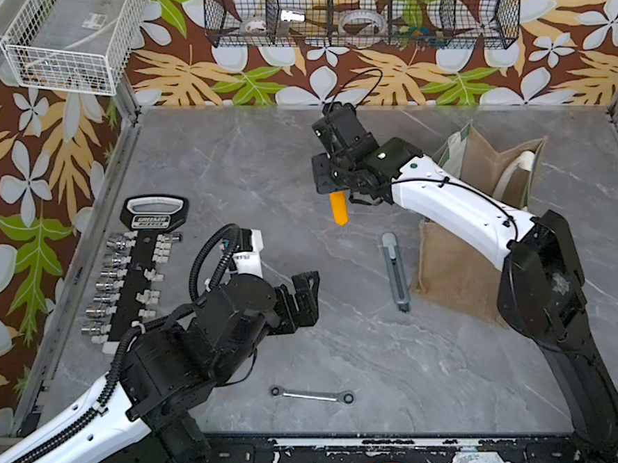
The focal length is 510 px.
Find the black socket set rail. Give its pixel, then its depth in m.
(124, 286), 0.933 m
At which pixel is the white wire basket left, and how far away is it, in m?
(69, 23), 0.861 m
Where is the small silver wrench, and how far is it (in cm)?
(344, 397), 82.1 cm
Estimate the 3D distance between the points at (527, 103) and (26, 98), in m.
1.071
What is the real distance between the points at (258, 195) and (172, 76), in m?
0.370
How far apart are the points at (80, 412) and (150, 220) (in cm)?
56.4
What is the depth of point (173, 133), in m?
1.185
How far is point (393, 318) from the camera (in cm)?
90.7
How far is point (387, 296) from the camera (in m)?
0.932
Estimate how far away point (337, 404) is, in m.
0.815
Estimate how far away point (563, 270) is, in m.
0.589
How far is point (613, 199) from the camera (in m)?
1.071
